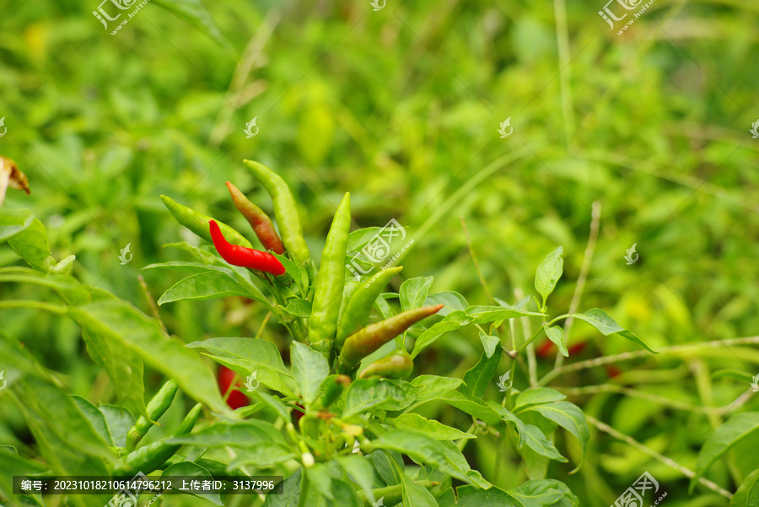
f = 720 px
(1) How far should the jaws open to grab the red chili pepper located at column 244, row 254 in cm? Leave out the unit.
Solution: 0.6
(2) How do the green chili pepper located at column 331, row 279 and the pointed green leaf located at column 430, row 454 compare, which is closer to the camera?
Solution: pointed green leaf
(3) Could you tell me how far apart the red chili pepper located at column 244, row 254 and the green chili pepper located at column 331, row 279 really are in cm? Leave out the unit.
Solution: 2.8
